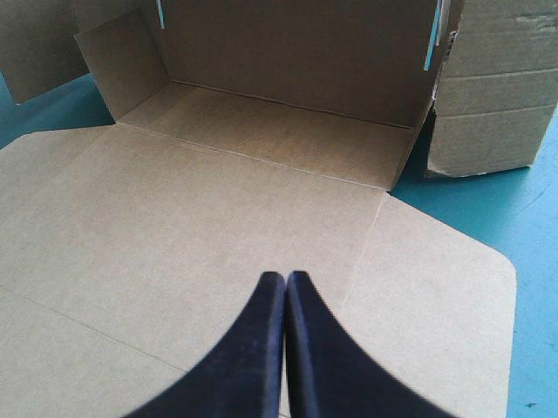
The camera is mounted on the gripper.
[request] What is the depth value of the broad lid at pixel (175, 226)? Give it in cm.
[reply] Approximately 33 centimeters.
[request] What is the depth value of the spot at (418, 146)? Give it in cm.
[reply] Approximately 39 centimeters.
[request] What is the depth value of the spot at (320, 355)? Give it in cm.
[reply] Approximately 8 centimeters.
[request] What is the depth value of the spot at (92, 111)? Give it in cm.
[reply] Approximately 45 centimeters.
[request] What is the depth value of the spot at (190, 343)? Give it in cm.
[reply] Approximately 27 centimeters.
